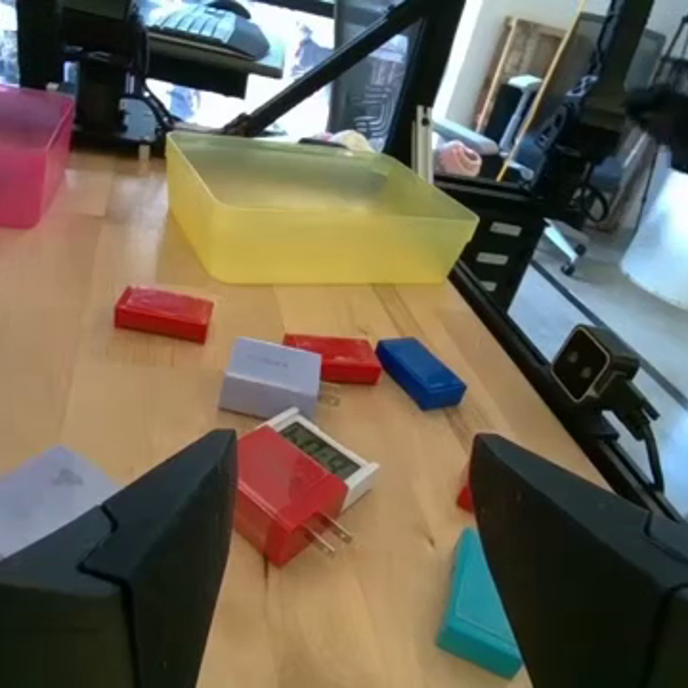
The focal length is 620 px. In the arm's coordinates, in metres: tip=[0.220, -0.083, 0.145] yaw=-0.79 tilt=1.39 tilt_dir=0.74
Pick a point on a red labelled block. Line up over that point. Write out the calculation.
Red labelled block: pixel (291, 494)
Spot straight below the gripper: below the picture
Error right in the picture ≈ 0.019 m
Error up in the picture ≈ 0.127 m
Picture right, in the arm's axes = (cos(yaw), sin(yaw)) = (cos(-0.79), sin(-0.79)) = (0.704, -0.710)
Picture up, in the arm's axes = (-sin(yaw), cos(yaw)) = (0.710, 0.704)
Move = error right · picture right + error up · picture up = 0.019 · (0.704, -0.710) + 0.127 · (0.710, 0.704) = (0.104, 0.076) m
Goal = tip + move = (0.220, -0.083) + (0.104, 0.076) = (0.324, -0.007) m
Distance to move = √(0.104² + 0.076²) = 0.129 m
Lined up to begin with (within 0.02 m)? 0.129 ≥ 0.02, so no
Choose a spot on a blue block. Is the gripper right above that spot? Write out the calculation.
Blue block: pixel (430, 383)
Spot straight below the gripper: below the picture
Error right in the picture ≈ 0.114 m
Error up in the picture ≈ 0.260 m
Picture right, in the arm's axes = (cos(yaw), sin(yaw)) = (cos(-0.79), sin(-0.79)) = (0.704, -0.710)
Picture up, in the arm's axes = (-sin(yaw), cos(yaw)) = (0.710, 0.704)
Move = error right · picture right + error up · picture up = 0.114 · (0.704, -0.710) + 0.260 · (0.710, 0.704) = (0.265, 0.102) m
Goal = tip + move = (0.220, -0.083) + (0.265, 0.102) = (0.485, 0.019) m
Distance to move = √(0.265² + 0.102²) = 0.284 m
Lined up (within 0.02 m)? 0.284 ≥ 0.02, so no
